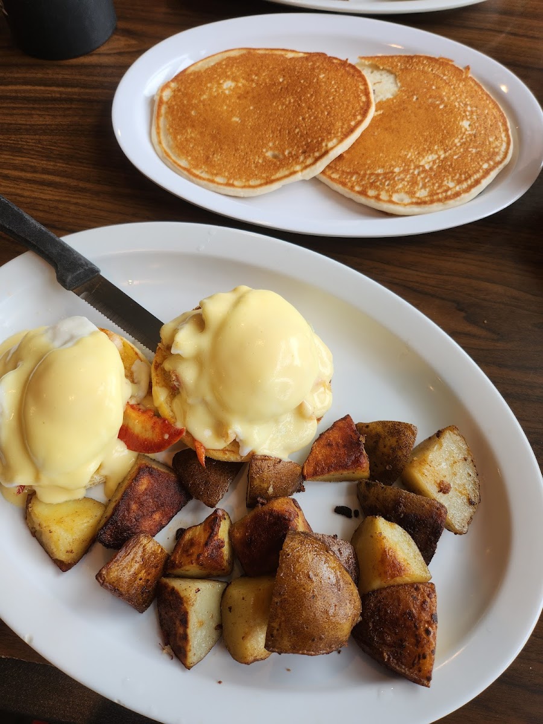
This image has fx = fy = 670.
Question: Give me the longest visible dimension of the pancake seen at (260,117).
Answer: 14.0 cm

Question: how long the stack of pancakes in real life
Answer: 22.3 cm

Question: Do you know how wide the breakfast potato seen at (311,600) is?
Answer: 3.6 cm

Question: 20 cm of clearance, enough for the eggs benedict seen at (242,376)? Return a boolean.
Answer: true

